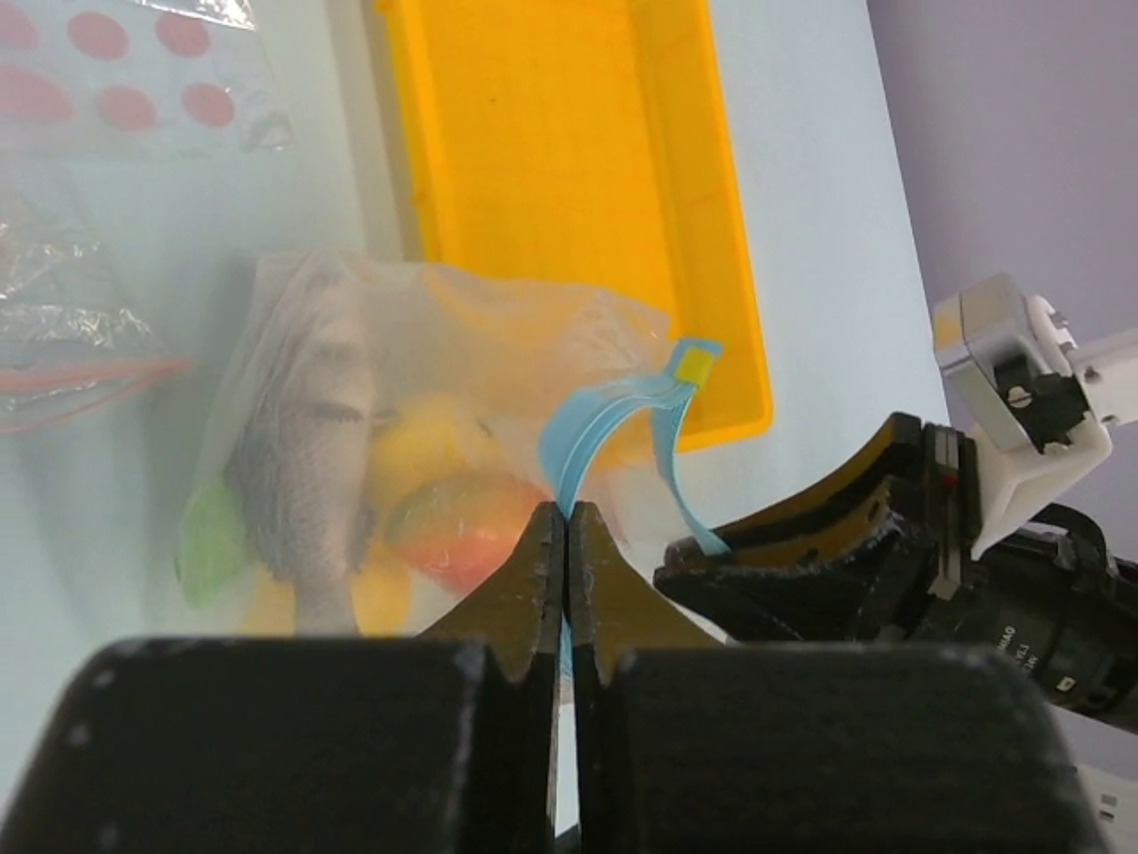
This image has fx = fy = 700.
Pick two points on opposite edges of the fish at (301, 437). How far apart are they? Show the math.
Real size ~ 17.8 cm
Endpoints: (293, 589), (311, 260)
Apparent size = sqrt((311 - 293)**2 + (589 - 260)**2) = 329 px
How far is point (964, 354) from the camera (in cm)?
20.4
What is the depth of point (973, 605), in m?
0.234
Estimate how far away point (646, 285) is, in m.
0.554
